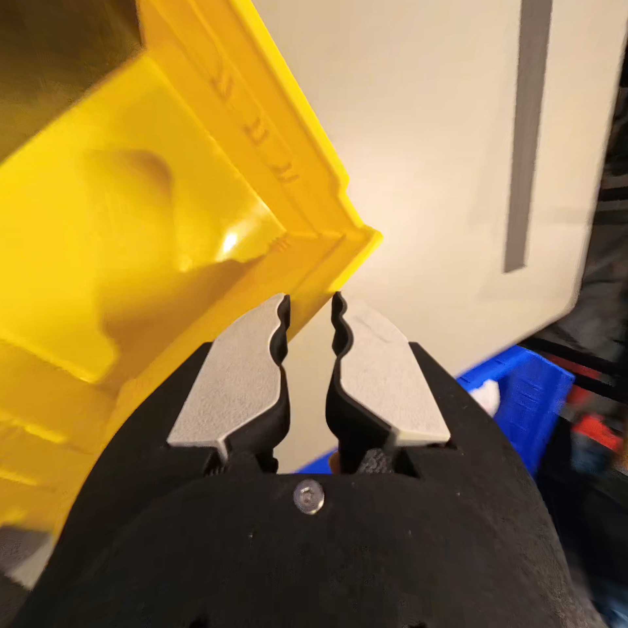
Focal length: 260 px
Prompt: What distance is pixel (x=306, y=401) from the camera at?
Response: 281 millimeters

Prompt: What distance is pixel (x=22, y=214) from the camera at?
Response: 153 millimeters

Prompt: What distance is pixel (x=416, y=166) from the camera at?
Response: 251 millimeters

Prompt: What distance is pixel (x=537, y=189) from the camera at?
Response: 329 millimeters

Prompt: What distance is pixel (x=488, y=71) from the camera at?
Response: 252 millimeters

